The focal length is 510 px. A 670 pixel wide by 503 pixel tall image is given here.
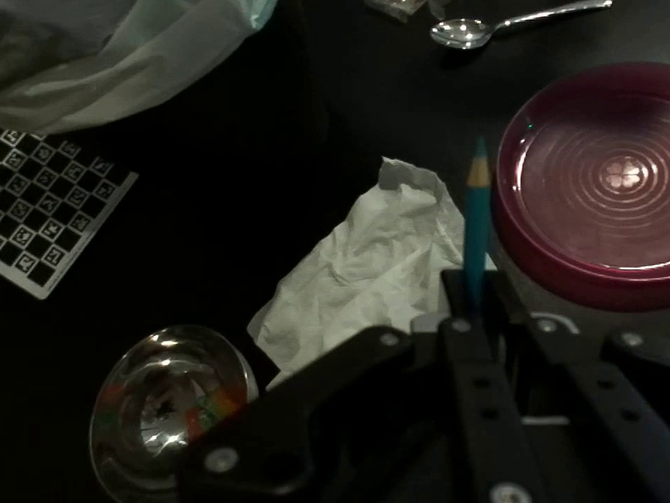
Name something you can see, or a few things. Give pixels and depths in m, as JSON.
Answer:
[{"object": "crumpled napkin", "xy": [375, 259], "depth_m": 0.415}, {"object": "teal pencil", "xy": [478, 224], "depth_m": 0.151}, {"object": "purple plate", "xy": [626, 280], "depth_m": 0.329}]

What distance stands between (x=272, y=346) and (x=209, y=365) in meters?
0.055

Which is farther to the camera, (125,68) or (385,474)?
(125,68)

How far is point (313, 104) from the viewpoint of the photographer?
0.437 m

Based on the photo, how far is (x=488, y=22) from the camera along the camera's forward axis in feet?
1.566

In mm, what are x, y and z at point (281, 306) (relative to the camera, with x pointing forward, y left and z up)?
(424, 43, -45)

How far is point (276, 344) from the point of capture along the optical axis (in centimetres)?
41.4

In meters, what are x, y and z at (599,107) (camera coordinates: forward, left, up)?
(0.402, -0.216, 0.118)

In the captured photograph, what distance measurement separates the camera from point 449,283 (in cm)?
15.7

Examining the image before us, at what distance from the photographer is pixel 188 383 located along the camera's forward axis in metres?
0.388

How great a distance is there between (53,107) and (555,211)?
13.15 inches

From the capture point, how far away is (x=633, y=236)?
0.351 metres

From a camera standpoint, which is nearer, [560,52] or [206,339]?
[206,339]

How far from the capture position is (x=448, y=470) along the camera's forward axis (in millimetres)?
82

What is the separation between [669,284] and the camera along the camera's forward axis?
322mm

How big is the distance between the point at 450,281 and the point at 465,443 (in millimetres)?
83

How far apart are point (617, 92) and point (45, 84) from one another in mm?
399
